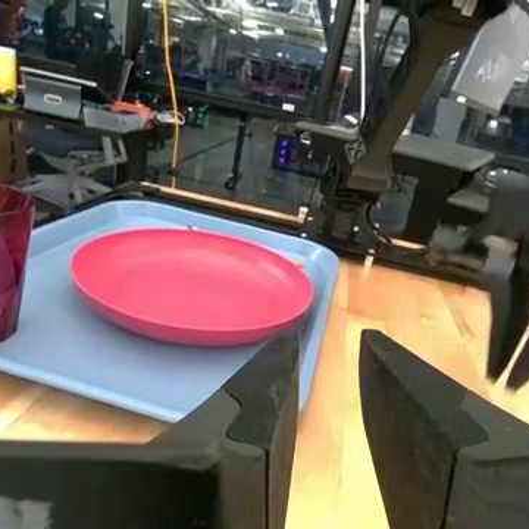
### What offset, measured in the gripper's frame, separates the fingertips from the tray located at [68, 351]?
193 millimetres left; 147 millimetres down; 255 millimetres forward

